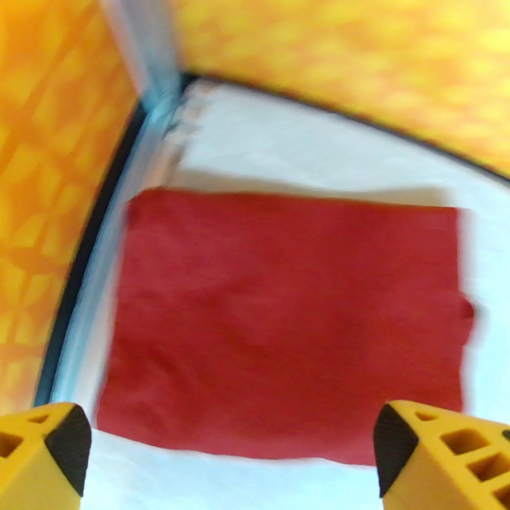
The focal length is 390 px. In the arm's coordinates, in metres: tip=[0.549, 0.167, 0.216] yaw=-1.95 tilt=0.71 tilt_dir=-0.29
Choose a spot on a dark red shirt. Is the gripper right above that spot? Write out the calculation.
Dark red shirt: pixel (285, 324)
Spot straight below the gripper: (220, 351)
Offset right in the picture ≈ 0.047 m
Offset up in the picture ≈ 0.019 m
Picture right, in the arm's axes = (cos(yaw), sin(yaw)) = (cos(-1.95), sin(-1.95)) = (-0.370, -0.929)
Picture up, in the arm's axes = (-sin(yaw), cos(yaw)) = (0.929, -0.370)
Move = offset right * picture right + offset up * picture up = 0.047 * (-0.370, -0.929) + 0.019 * (0.929, -0.370) = (0.000, -0.051) m
Goal = tip + move = (0.549, 0.167) + (0.000, -0.051) = (0.549, 0.116) m
Distance to move = sqrt(0.000^2 + (-0.051)^2) = 0.051 m
Lined up (within 0.02 m)? 0.051 >= 0.02, so no
